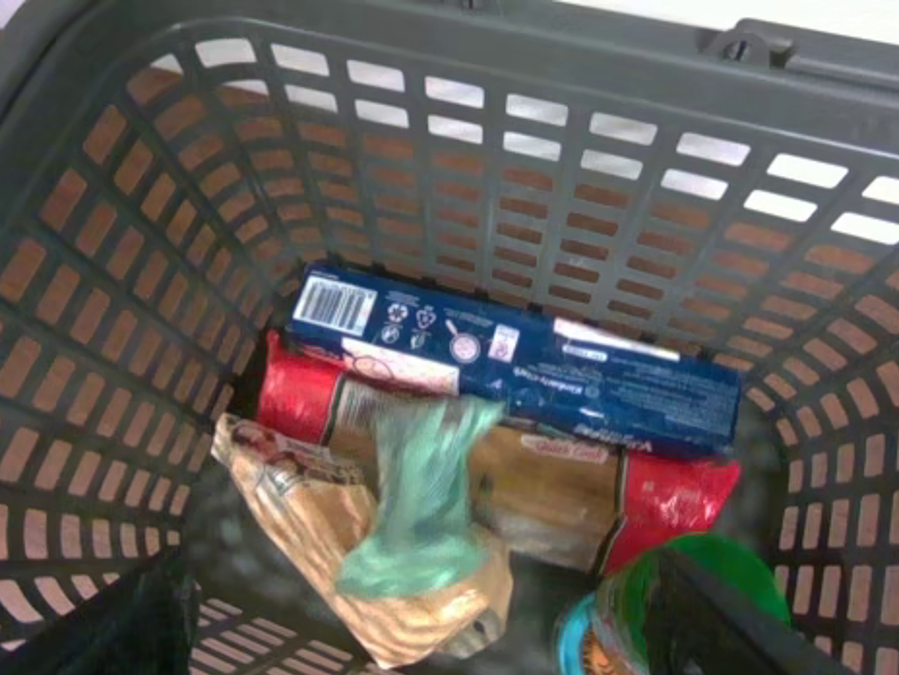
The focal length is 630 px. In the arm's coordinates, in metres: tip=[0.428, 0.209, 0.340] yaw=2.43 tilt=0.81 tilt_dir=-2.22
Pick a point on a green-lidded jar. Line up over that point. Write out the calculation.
Green-lidded jar: at (619, 611)
Where the gripper would land: (454, 593)
Gap right in the image ≈ 0.078 m
Gap up in the image ≈ -0.008 m
Image right, in the arm's axes = (cos(yaw), sin(yaw)) = (cos(2.43), sin(2.43)) = (-0.757, 0.653)
Image up, in the arm's axes = (-sin(yaw), cos(yaw)) = (-0.653, -0.757)
Move = gap right · image right + gap up · image up = 0.078 · (-0.757, 0.653) + (-0.008) · (-0.653, -0.757) = (-0.054, 0.057) m
Goal = tip + move = (0.428, 0.209) + (-0.054, 0.057) = (0.374, 0.266) m
Length of the move = √((-0.054)² + 0.057²) = 0.079 m
Lined up already (within 0.02 m)? 0.079 ≥ 0.02, so no
